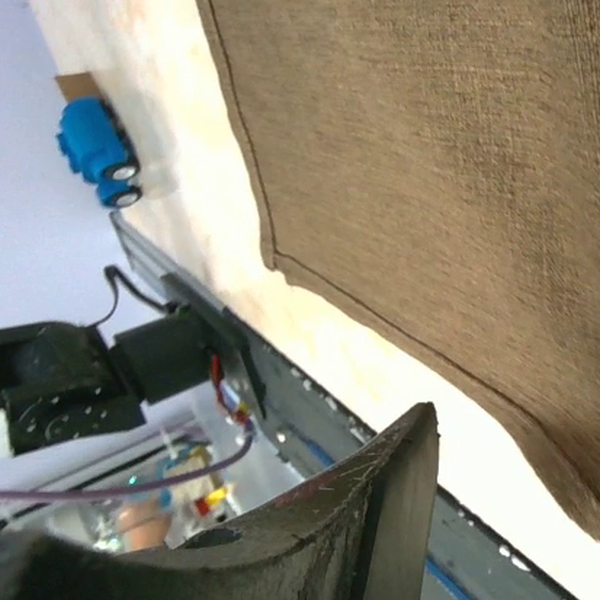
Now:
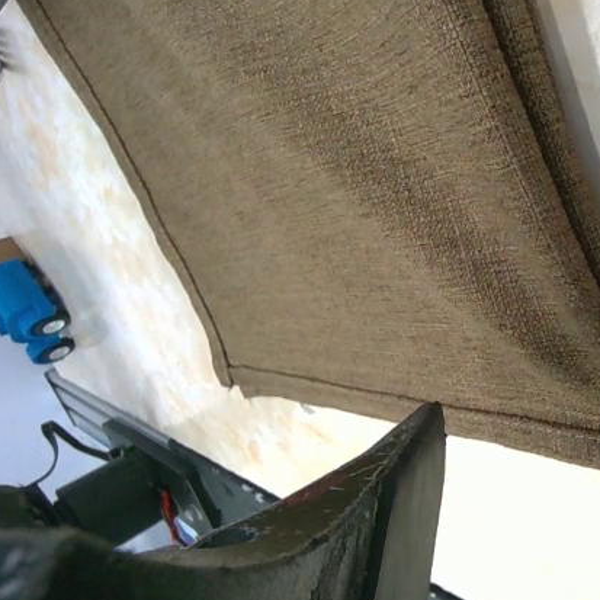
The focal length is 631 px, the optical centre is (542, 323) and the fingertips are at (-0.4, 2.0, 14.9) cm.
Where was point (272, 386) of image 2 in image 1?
[316, 288]
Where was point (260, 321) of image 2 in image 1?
[317, 229]
